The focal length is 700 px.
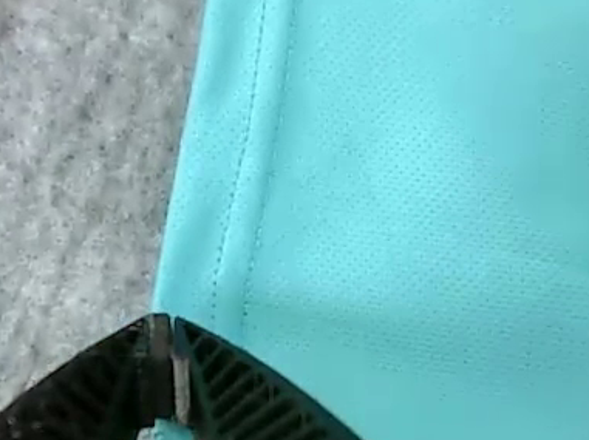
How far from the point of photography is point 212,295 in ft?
0.450

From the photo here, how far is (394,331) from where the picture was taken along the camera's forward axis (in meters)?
0.141

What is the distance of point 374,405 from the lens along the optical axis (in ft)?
0.459

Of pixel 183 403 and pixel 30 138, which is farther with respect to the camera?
pixel 30 138

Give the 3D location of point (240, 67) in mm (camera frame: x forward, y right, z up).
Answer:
(143, -11, 31)

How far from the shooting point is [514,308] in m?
0.144

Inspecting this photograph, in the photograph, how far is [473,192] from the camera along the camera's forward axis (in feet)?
0.476

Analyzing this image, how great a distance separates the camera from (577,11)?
15.1 cm

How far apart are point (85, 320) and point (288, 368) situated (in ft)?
0.142

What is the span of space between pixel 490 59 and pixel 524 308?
0.050 m

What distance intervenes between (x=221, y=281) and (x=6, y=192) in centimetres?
5.0

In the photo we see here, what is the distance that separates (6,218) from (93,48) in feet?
0.135

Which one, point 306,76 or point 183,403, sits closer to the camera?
point 183,403

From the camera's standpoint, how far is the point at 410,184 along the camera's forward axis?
144mm

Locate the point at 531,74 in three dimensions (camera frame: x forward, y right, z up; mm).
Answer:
(148, 46, 29)

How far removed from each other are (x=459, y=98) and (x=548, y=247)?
0.112ft

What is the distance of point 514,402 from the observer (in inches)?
5.60

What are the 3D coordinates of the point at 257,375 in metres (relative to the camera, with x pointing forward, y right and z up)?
(0.110, -0.006, -0.024)

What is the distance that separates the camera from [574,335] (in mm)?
144

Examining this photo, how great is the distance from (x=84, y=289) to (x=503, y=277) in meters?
0.084
